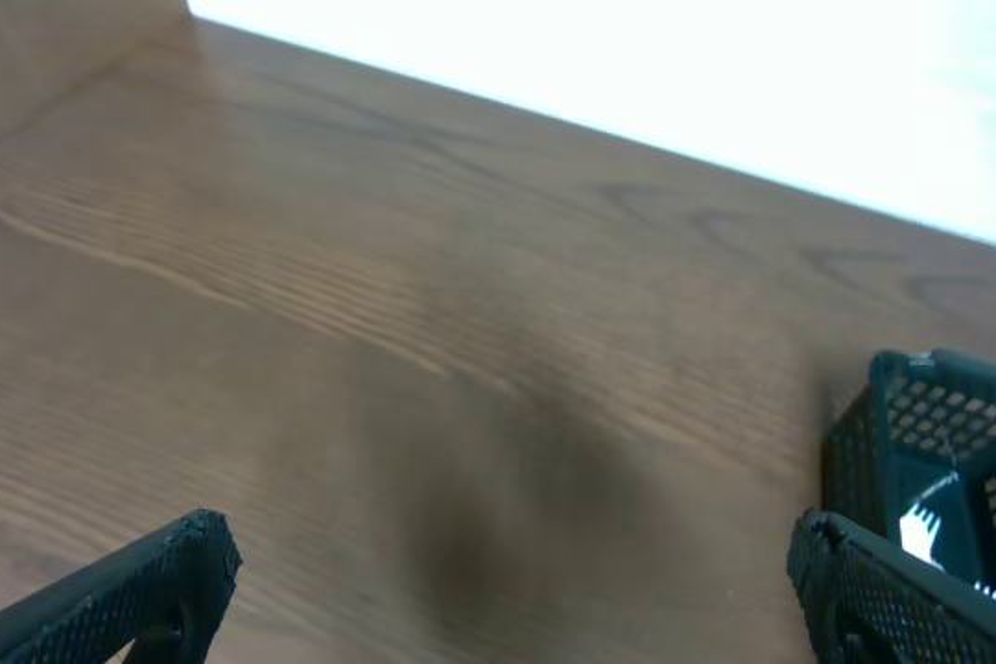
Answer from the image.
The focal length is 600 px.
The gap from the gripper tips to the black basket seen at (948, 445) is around 440 mm.
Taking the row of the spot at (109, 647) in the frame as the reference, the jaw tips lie above it.
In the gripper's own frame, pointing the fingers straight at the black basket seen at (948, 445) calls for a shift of 304 mm right and 177 mm down.
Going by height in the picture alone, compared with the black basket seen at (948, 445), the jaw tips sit lower.
